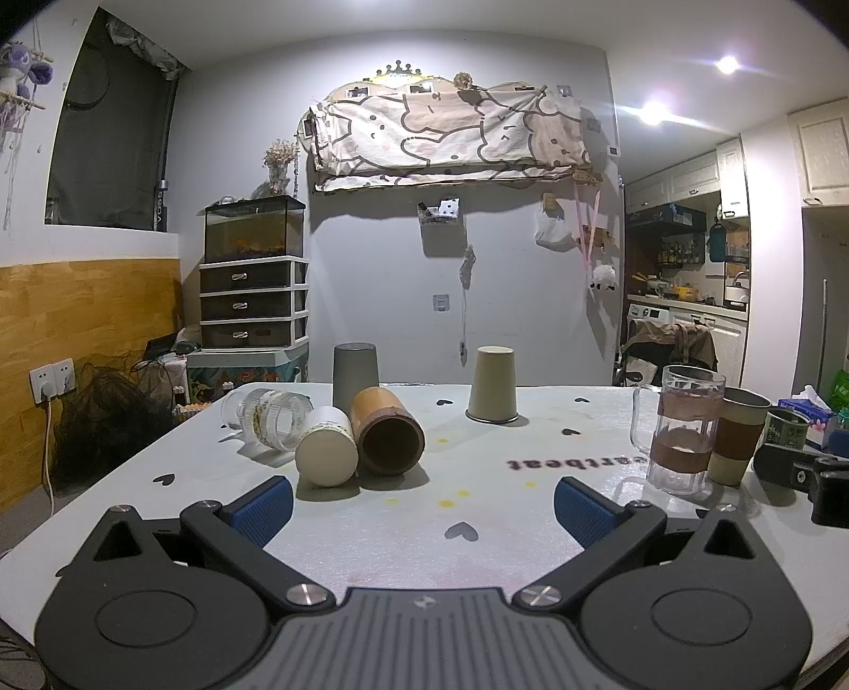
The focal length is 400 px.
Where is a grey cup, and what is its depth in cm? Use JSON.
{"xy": [355, 360], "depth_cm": 54.9}
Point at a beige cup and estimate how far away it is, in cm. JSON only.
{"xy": [493, 386], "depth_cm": 58.1}
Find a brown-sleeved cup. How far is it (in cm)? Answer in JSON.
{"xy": [390, 437], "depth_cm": 46.3}
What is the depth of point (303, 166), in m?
1.203
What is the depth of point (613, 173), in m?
1.161
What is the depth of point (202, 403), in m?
1.093
